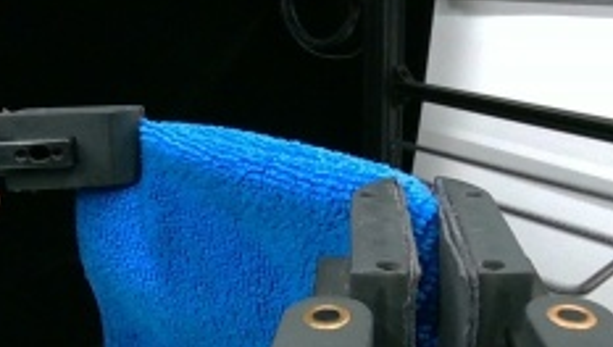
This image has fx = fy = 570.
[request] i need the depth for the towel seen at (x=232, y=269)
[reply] about 0.16 m
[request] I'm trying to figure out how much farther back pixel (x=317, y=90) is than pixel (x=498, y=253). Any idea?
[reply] about 1.50 m
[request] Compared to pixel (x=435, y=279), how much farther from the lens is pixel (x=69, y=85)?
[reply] about 1.12 m
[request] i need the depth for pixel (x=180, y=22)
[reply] about 1.31 m
